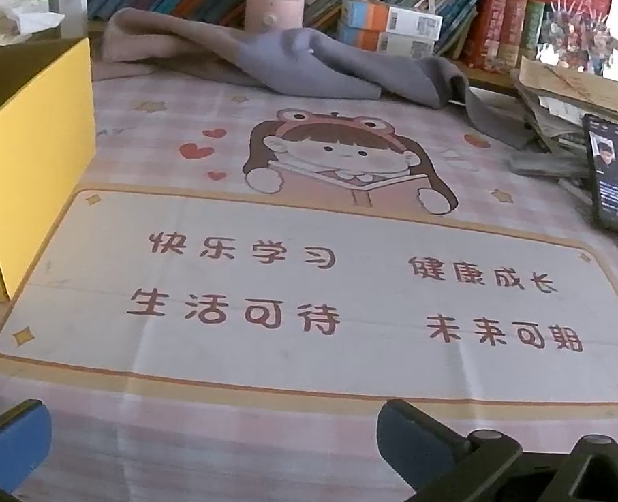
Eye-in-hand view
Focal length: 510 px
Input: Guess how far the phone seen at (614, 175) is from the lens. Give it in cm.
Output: It's about 52.2 centimeters away.
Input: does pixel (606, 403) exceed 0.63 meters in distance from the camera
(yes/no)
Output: No.
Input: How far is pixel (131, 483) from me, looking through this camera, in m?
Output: Approximately 0.256 meters.
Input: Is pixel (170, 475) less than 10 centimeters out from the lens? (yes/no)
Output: No.
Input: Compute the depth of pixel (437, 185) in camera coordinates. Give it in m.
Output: It's 0.507 meters away.
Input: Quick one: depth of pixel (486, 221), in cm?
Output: It's roughly 46.9 centimeters from the lens.
